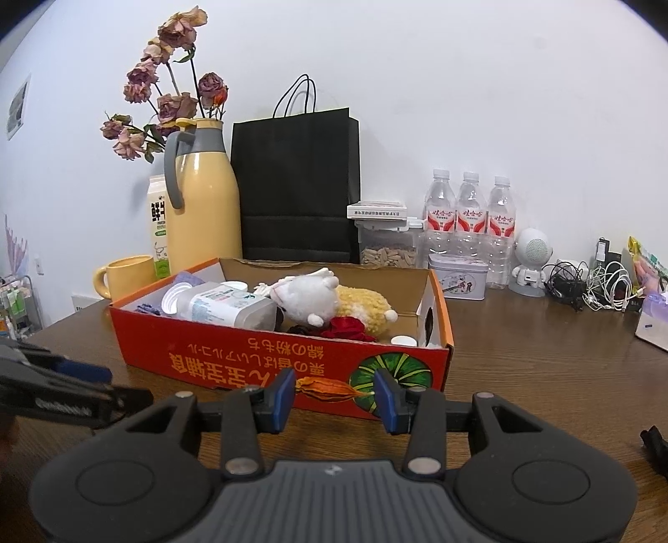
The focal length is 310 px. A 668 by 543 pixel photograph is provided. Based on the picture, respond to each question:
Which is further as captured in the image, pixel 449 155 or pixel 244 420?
pixel 449 155

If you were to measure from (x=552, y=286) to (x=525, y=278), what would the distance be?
2.66 inches

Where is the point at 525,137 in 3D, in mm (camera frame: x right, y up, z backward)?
(397, 342, -491)

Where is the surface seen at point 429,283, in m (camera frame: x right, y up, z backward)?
(0.116, 0.021, -0.368)

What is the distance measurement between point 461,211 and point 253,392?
55.7 centimetres

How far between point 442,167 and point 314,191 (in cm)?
27.0

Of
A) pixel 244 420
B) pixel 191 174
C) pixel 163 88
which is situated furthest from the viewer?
pixel 163 88

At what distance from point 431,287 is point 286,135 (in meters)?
0.392

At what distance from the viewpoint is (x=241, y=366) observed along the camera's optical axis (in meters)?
0.236

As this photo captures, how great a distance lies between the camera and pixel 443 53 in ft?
1.540

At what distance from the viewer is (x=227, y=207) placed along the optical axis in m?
0.477

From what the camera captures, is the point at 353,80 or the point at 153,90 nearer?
the point at 353,80

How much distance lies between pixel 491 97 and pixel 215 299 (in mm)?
641

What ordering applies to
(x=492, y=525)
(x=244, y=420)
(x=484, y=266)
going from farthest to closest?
(x=484, y=266)
(x=244, y=420)
(x=492, y=525)

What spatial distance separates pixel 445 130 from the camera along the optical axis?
0.534m

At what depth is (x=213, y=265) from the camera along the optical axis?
447 mm

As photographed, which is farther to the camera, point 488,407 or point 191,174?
point 191,174

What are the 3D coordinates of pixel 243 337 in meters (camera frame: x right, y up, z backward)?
(-0.068, -0.027, -0.224)

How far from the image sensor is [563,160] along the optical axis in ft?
1.571

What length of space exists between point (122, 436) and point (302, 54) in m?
0.763

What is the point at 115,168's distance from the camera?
74.6cm

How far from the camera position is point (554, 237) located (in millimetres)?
543

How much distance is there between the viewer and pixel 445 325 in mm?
223
